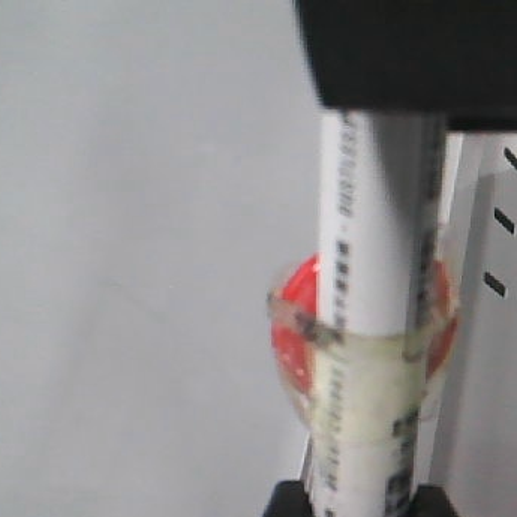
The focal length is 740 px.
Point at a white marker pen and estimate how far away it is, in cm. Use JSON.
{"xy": [379, 158], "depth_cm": 8.5}
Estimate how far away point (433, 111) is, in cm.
7.0
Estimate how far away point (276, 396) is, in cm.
27.0
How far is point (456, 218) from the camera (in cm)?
35.7
